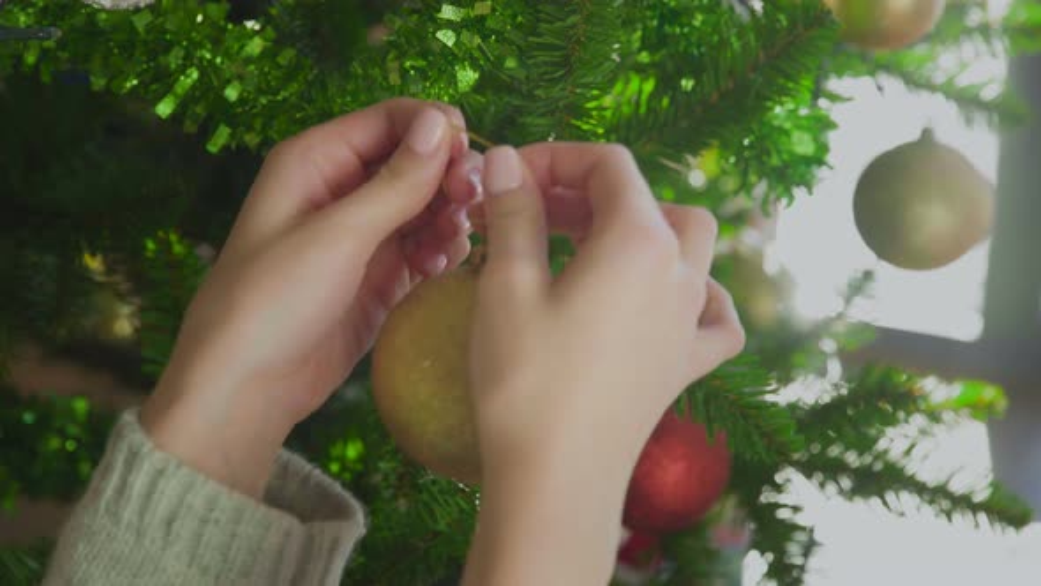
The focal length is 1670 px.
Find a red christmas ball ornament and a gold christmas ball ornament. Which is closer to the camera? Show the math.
Red christmas ball ornament: at (676, 477), depth ≈ 77.6 cm
Gold christmas ball ornament: at (431, 375), depth ≈ 55.4 cm
Depths: 55.4 < 77.6
Closer to the camera: gold christmas ball ornament
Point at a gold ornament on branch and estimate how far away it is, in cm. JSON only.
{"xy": [921, 205], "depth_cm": 80.5}
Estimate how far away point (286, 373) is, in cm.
58.8
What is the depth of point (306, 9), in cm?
69.0
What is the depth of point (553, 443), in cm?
50.2
